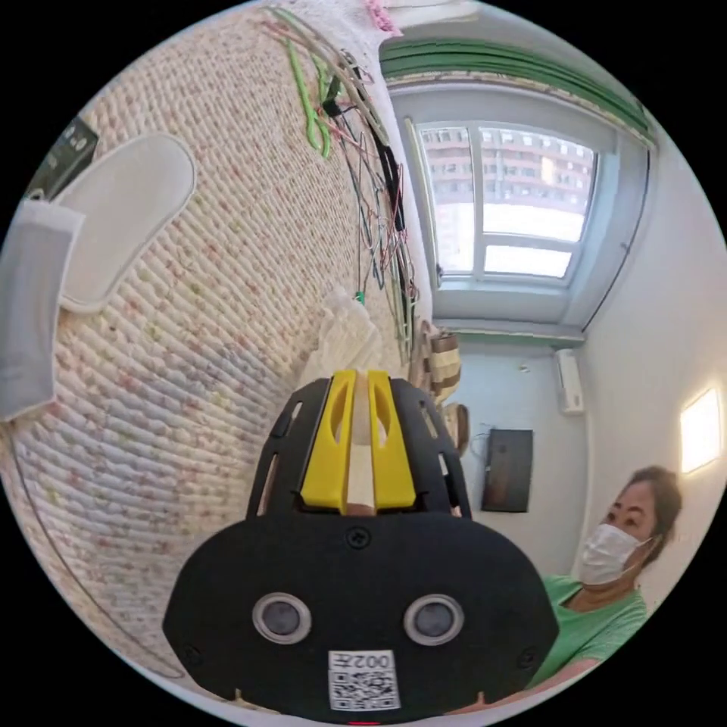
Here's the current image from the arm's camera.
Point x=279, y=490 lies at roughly 6.1cm from the camera.
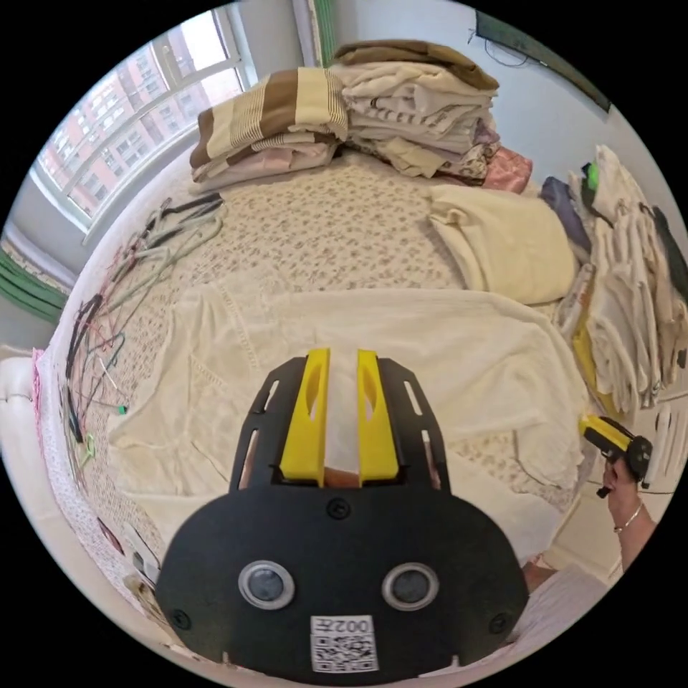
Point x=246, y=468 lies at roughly 6.2cm from the camera.
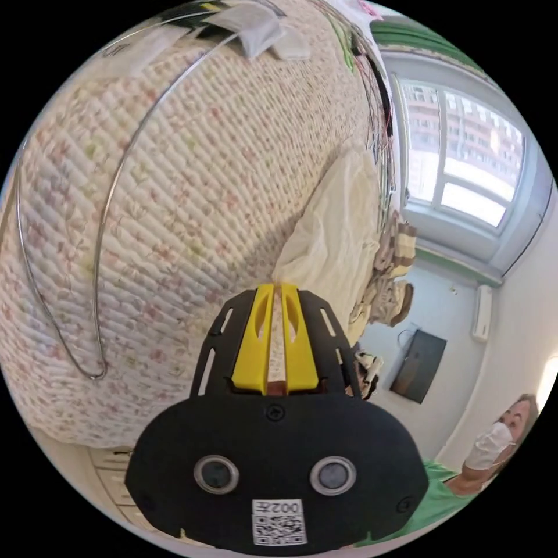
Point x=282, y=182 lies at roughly 17.8cm from the camera.
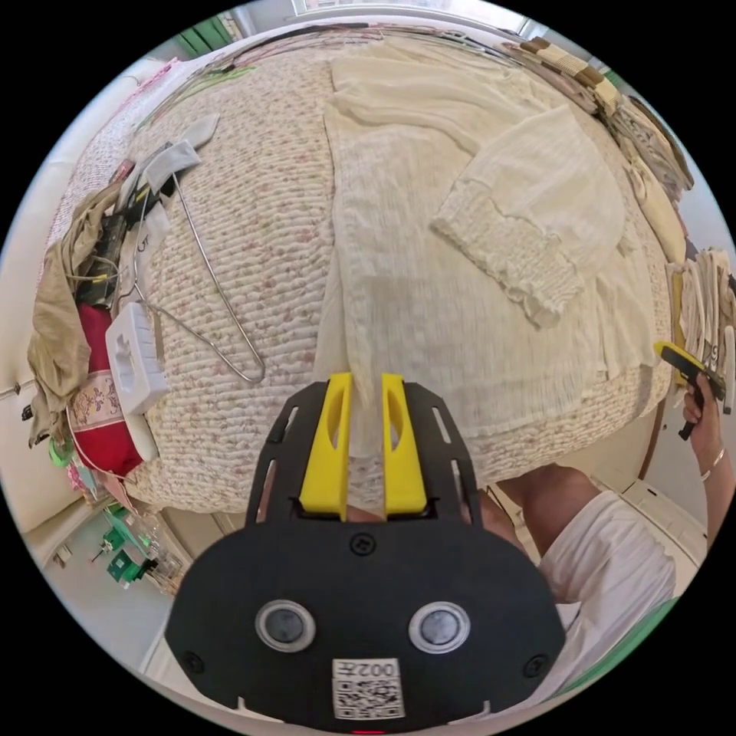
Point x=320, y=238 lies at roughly 17.4cm from the camera.
